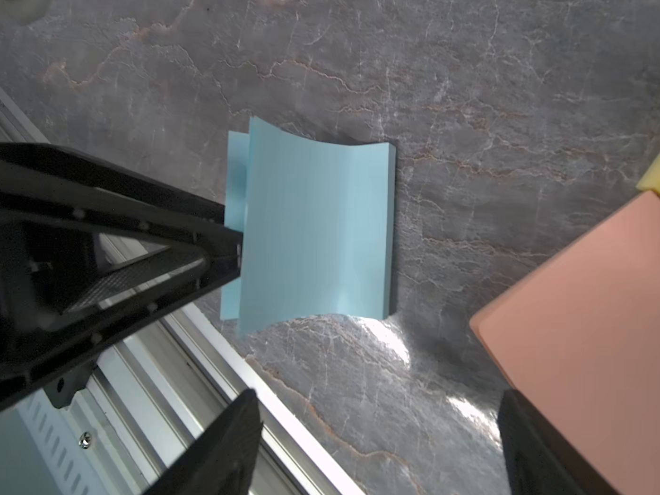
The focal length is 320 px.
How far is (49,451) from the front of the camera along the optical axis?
0.286 metres

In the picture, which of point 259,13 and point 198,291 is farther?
point 259,13

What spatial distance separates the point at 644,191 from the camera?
9.9 cm

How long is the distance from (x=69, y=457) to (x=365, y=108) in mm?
312

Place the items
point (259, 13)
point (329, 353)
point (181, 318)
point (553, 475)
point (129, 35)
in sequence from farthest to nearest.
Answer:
1. point (129, 35)
2. point (181, 318)
3. point (259, 13)
4. point (329, 353)
5. point (553, 475)

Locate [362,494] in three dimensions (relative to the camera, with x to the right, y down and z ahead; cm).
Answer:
(1.8, 11.2, 16.4)

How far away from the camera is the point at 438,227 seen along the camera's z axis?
0.146m

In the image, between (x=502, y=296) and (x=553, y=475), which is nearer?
(x=553, y=475)

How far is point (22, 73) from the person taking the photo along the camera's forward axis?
349 mm

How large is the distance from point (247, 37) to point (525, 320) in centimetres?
21.9

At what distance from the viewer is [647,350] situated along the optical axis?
0.098 meters

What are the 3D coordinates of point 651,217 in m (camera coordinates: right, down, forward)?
(0.113, -0.010, 0.096)

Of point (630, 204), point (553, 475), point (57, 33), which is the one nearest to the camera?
point (553, 475)

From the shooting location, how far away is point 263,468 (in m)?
0.194

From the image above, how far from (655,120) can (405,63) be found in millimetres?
109

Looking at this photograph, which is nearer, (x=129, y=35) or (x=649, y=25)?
(x=649, y=25)

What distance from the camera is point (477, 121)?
0.450 ft

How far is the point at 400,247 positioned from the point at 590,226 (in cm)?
8.1

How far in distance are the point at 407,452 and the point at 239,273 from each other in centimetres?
11.0

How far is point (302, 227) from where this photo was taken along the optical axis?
0.155 m

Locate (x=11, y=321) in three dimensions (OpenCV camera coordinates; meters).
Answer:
(-0.093, 0.020, 0.112)

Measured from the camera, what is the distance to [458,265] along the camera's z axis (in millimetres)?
141

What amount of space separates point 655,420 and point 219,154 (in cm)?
24.3
